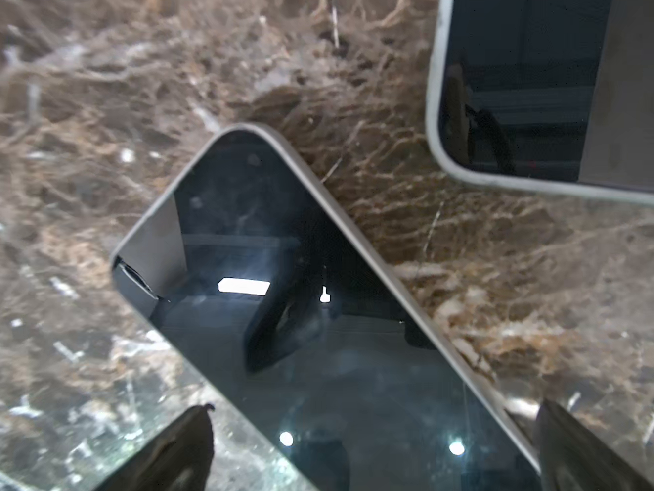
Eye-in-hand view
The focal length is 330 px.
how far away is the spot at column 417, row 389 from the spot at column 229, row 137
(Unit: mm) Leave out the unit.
88
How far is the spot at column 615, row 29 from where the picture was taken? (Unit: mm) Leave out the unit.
57
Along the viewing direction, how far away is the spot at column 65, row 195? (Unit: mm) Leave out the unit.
118
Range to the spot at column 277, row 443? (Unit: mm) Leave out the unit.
127
